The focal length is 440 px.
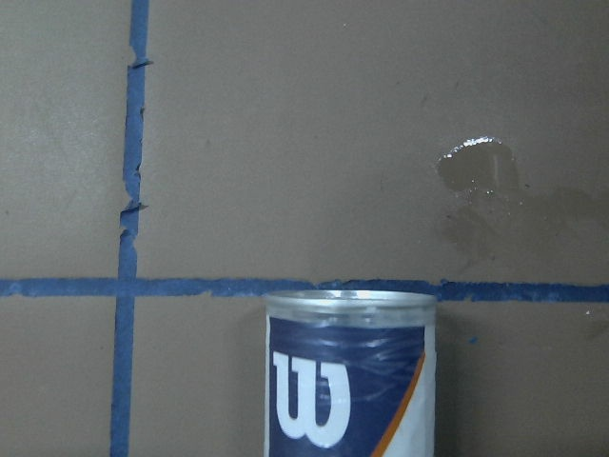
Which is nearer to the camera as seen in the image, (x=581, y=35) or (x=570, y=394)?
(x=570, y=394)

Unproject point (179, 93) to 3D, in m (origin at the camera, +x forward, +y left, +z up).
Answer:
(0.253, 0.072, 0.078)

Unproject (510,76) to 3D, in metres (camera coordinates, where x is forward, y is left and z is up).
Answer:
(0.252, -0.117, 0.088)

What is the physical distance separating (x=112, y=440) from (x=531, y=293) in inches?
9.31

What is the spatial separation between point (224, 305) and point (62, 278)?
90mm

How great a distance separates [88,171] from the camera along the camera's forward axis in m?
0.248

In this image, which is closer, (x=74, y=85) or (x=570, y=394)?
(x=570, y=394)

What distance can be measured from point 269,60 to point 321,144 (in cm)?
5.8

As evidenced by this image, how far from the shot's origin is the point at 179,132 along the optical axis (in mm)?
250

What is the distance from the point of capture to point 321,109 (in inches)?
9.88

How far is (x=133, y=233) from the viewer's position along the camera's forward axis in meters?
0.245

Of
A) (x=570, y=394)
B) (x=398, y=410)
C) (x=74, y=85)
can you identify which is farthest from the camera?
(x=74, y=85)

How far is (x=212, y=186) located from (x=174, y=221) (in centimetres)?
2.9

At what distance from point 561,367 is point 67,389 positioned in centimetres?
26.4

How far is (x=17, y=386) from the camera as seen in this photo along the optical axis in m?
0.237

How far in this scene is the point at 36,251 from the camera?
0.800ft

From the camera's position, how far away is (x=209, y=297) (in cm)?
24.1

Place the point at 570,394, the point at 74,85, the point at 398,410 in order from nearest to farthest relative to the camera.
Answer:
1. the point at 398,410
2. the point at 570,394
3. the point at 74,85

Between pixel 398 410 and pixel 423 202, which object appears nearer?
pixel 398 410

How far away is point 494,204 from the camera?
0.244 meters

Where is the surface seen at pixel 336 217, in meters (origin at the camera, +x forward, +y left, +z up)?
(0.244, -0.017, 0.007)

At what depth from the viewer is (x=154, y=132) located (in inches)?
9.86

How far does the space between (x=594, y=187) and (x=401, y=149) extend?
109 mm
